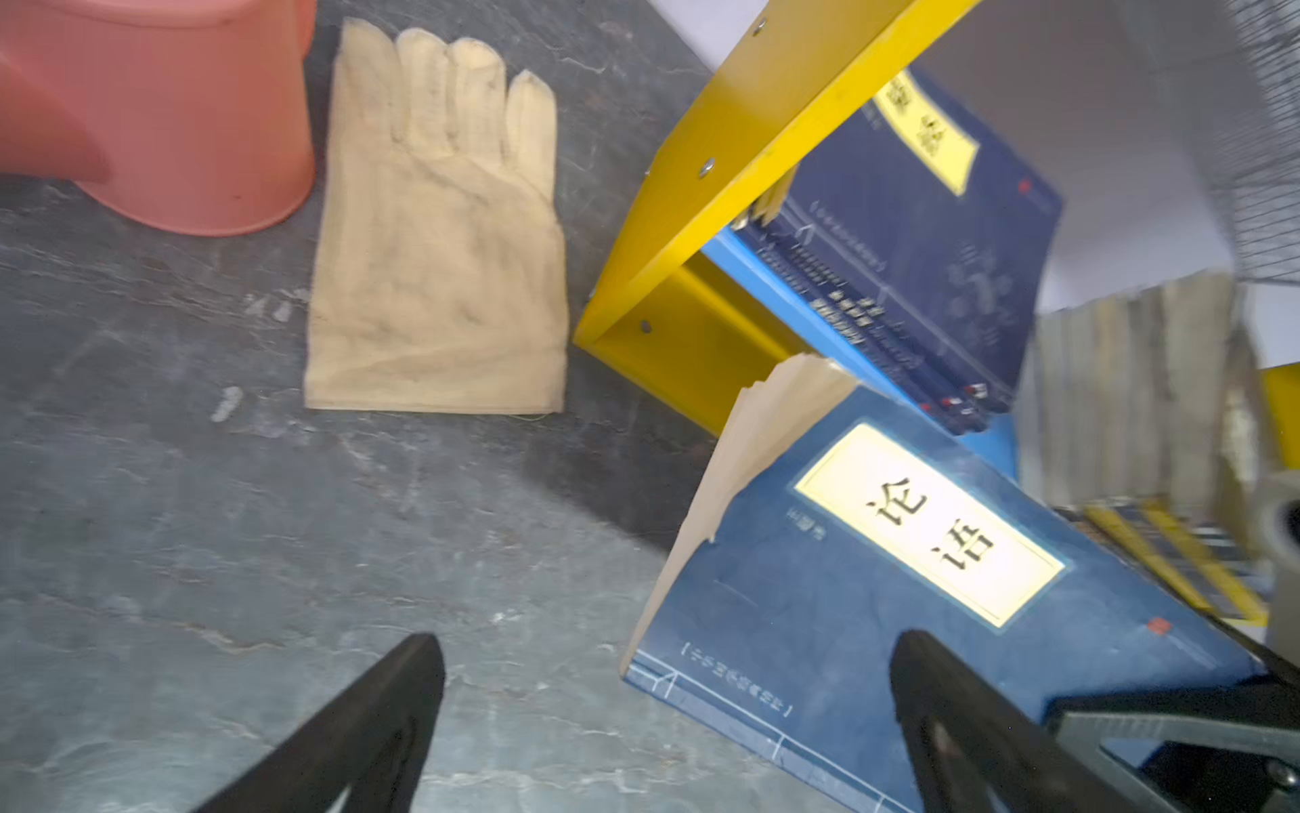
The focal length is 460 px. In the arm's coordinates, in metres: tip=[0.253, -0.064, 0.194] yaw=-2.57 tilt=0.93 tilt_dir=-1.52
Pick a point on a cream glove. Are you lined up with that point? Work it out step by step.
Cream glove: pixel (440, 309)
Where the gripper would land if lowered straight down: (458, 598)
Gap right in the picture ≈ -0.029 m
Gap up in the picture ≈ 0.149 m
Picture right, in the arm's axes = (cos(yaw), sin(yaw)) = (cos(-2.57), sin(-2.57)) = (-0.841, -0.541)
Picture up, in the arm's axes = (-sin(yaw), cos(yaw)) = (0.541, -0.841)
Move = gap right × picture right + gap up × picture up = -0.029 × (-0.841, -0.541) + 0.149 × (0.541, -0.841) = (0.105, -0.110) m
New position = tip + move = (0.253, -0.064) + (0.105, -0.110) = (0.358, -0.174) m
Distance to move = √(0.105² + (-0.110)²) = 0.152 m
Lined up (within 0.02 m)? 0.152 ≥ 0.02, so no
